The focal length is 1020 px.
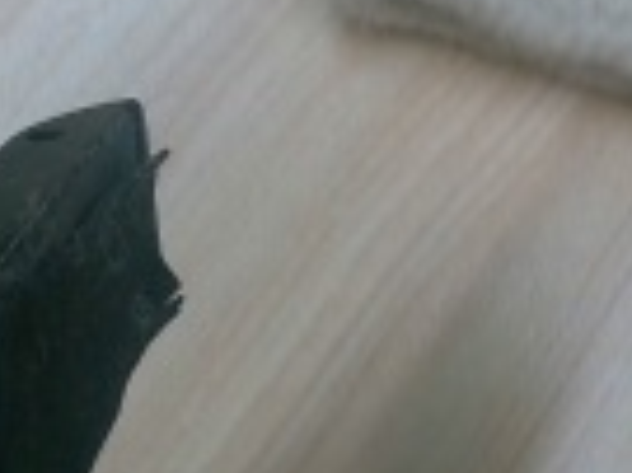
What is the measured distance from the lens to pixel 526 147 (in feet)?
0.511

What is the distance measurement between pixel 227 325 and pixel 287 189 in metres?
0.022

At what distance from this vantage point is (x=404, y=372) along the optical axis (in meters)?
0.147

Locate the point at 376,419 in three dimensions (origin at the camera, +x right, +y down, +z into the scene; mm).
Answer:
(9, 26, 145)

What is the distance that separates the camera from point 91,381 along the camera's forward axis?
0.090m

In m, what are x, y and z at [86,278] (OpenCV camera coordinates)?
(-0.019, 0.003, 0.090)

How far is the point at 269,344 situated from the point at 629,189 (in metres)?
0.060

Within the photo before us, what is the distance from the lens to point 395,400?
14.6cm

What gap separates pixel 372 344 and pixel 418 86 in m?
0.041

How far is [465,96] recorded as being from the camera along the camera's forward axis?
0.157 metres

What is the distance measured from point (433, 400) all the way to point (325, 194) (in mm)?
34

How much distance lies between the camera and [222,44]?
0.158m

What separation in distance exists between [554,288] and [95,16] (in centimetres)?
8.0

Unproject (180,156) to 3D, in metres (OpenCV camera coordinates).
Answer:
(-0.019, -0.012, 0.153)

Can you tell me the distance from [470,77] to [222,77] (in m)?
0.038

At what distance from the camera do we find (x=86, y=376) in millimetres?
90

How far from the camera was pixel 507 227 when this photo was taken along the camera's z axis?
0.153 metres

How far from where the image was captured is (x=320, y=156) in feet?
0.505
